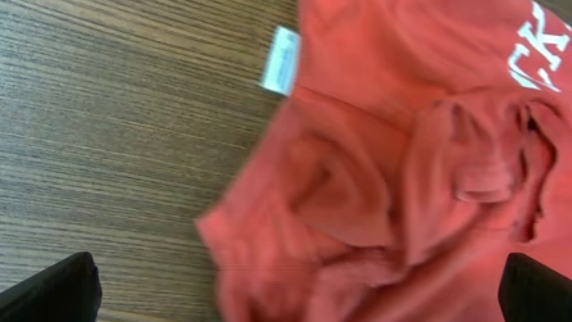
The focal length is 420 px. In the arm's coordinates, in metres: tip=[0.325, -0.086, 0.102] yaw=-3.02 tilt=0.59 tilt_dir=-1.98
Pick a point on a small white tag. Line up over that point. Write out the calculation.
Small white tag: at (281, 63)
Spot straight below the gripper: (225, 203)
Error right in the image ~ 0.027 m
Error up in the image ~ 0.071 m
Image right, in the arm's axes = (cos(yaw), sin(yaw)) = (cos(-3.02), sin(-3.02)) = (-0.993, -0.121)
Image up, in the arm's axes = (-sin(yaw), cos(yaw)) = (0.121, -0.993)
Move = error right * image right + error up * image up = 0.027 * (-0.993, -0.121) + 0.071 * (0.121, -0.993) = (-0.018, -0.074) m
New position = tip + move = (0.325, -0.086) + (-0.018, -0.074) = (0.307, -0.160) m
Distance to move = sqrt((-0.018)**2 + (-0.074)**2) = 0.076 m
Lined up to begin with (within 0.02 m)? 0.076 >= 0.02, so no
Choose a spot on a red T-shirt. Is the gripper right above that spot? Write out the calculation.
Red T-shirt: at (472, 140)
Spot straight below the gripper: (225, 203)
Error right in the image ~ 0.141 m
Error up in the image ~ 0.033 m
Image right, in the arm's axes = (cos(yaw), sin(yaw)) = (cos(-3.02), sin(-3.02)) = (-0.993, -0.121)
Image up, in the arm's axes = (-sin(yaw), cos(yaw)) = (0.121, -0.993)
Move = error right * image right + error up * image up = 0.141 * (-0.993, -0.121) + 0.033 * (0.121, -0.993) = (-0.136, -0.050) m
New position = tip + move = (0.325, -0.086) + (-0.136, -0.050) = (0.189, -0.136) m
Distance to move = sqrt((-0.136)**2 + (-0.050)**2) = 0.145 m
Lined up (within 0.02 m)? 0.145 >= 0.02, so no
